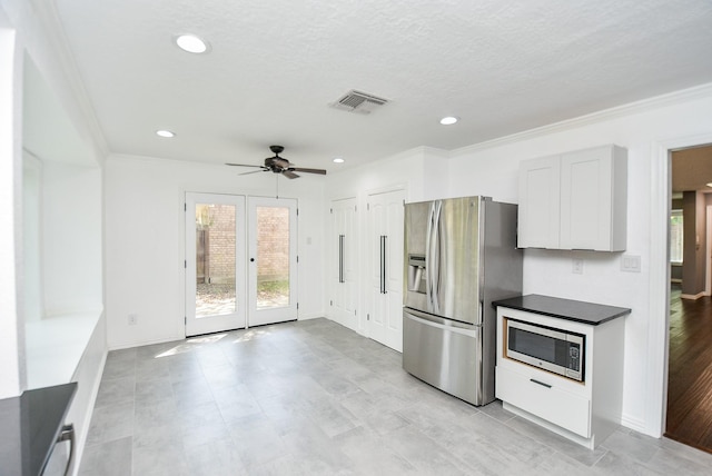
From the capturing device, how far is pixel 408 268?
3658 millimetres

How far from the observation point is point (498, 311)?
9.82 ft

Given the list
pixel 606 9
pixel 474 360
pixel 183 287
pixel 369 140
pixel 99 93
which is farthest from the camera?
pixel 183 287

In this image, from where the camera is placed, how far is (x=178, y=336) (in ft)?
15.6

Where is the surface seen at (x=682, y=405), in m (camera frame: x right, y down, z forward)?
(2.83, 1.45, 2.96)

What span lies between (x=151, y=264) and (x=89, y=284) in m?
0.95

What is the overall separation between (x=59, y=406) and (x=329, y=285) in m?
4.87

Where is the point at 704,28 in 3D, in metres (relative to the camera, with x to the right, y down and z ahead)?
(1.72, -1.04, 1.68)

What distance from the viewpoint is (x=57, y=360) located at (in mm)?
2297

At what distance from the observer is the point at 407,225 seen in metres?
3.69

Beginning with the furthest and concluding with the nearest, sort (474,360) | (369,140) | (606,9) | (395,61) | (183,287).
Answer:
(183,287) → (369,140) → (474,360) → (395,61) → (606,9)

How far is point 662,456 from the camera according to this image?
2.31 meters

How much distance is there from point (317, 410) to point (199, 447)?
0.92 m

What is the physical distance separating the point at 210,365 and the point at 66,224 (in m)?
2.10

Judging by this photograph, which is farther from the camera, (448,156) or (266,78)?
(448,156)

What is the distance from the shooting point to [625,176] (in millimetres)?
2699

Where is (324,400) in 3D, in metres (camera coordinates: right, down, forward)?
(-0.28, 1.46, 3.05)

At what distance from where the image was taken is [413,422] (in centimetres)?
273

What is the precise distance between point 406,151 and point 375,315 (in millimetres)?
2252

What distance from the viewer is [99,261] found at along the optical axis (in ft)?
12.2

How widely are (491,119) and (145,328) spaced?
4869mm

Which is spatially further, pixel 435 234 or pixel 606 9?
pixel 435 234

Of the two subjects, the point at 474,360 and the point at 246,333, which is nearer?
the point at 474,360
